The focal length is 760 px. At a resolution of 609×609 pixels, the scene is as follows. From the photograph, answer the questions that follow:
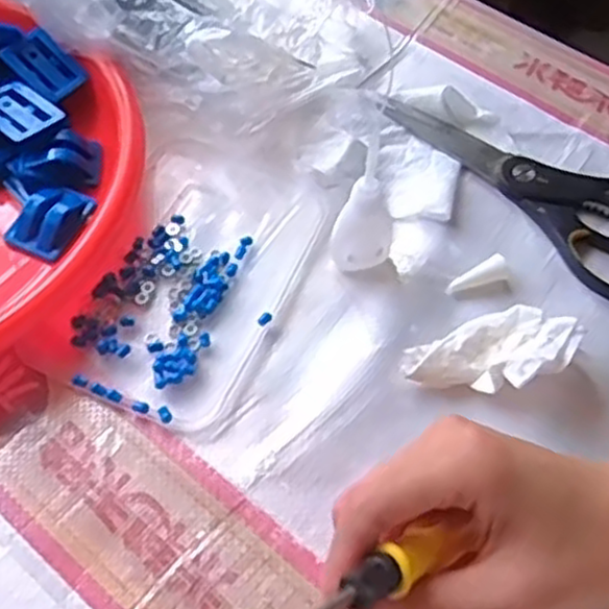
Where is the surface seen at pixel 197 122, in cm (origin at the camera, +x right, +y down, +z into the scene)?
(-6.9, -11.9, 48.5)

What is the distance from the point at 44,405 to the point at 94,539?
0.071 meters

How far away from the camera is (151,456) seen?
380mm

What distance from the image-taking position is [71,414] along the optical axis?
39.0 cm

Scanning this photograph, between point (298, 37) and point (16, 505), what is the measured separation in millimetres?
320

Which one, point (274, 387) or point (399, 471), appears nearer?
point (399, 471)

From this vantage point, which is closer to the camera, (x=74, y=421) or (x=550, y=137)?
(x=74, y=421)

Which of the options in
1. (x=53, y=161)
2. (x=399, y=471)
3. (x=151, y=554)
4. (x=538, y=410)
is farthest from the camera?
(x=53, y=161)

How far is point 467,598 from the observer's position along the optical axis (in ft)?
0.945

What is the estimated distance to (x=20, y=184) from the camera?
0.453 m

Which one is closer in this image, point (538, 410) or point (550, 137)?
point (538, 410)

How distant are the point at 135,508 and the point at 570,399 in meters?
0.220

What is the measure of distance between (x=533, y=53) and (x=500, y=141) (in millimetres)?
108

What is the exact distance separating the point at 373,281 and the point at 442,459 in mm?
167

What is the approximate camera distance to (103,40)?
1.500 feet

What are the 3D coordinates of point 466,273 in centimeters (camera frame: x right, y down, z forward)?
(9.3, -1.9, 43.1)

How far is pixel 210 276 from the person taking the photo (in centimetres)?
42.5

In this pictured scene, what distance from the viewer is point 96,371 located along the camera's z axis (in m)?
0.399

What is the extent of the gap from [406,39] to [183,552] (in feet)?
1.253

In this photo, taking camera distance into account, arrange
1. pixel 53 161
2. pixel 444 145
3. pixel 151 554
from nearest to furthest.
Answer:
pixel 151 554 → pixel 53 161 → pixel 444 145

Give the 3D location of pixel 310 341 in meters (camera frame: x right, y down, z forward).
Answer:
(0.004, 0.018, 0.416)

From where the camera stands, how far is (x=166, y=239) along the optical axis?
1.441 feet

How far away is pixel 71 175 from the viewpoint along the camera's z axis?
1.453 ft
